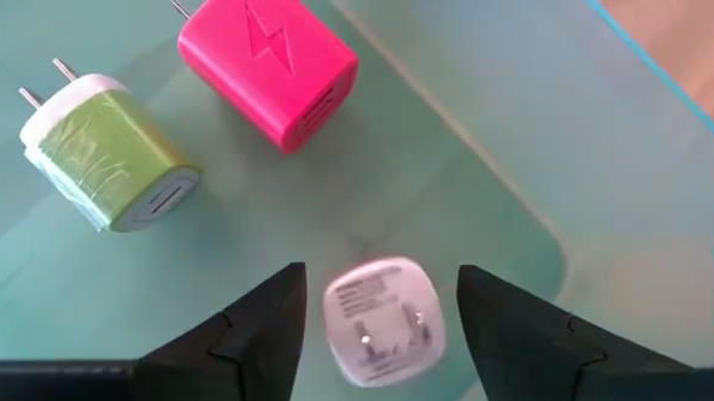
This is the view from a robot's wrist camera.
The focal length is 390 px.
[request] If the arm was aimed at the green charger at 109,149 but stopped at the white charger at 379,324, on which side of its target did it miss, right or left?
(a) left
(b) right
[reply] (b) right
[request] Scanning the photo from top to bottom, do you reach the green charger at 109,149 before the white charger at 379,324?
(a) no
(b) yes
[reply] (b) yes
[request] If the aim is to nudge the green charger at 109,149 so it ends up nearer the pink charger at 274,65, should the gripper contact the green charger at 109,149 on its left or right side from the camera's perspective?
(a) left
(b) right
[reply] (a) left
